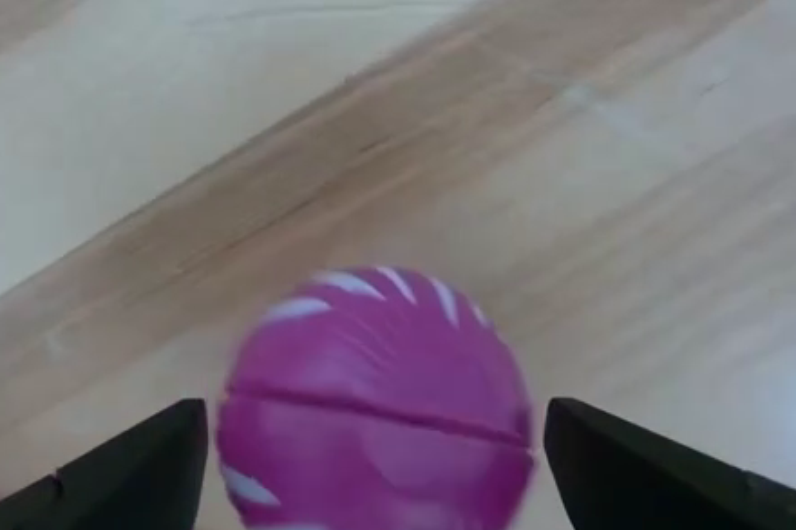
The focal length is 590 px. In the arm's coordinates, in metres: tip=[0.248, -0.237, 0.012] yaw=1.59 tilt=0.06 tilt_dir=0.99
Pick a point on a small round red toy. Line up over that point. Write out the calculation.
Small round red toy: at (373, 440)
Spot straight below the gripper: (382, 429)
Offset right in the picture ≈ -0.005 m
Offset up in the picture ≈ 0.012 m
Picture right, in the arm's axes = (cos(yaw), sin(yaw)) = (cos(1.59), sin(1.59)) = (-0.019, 1.000)
Picture up, in the arm's axes = (-sin(yaw), cos(yaw)) = (-1.000, -0.019)
Move = offset right × picture right + offset up × picture up = -0.005 × (-0.019, 1.000) + 0.012 × (-1.000, -0.019) = (-0.012, -0.005) m
New position = tip + move = (0.248, -0.237) + (-0.012, -0.005) = (0.236, -0.242) m
Length of the move = √((-0.012)² + (-0.005)²) = 0.013 m
Lined up to begin with (within 0.02 m)? 0.013 < 0.02, so yes
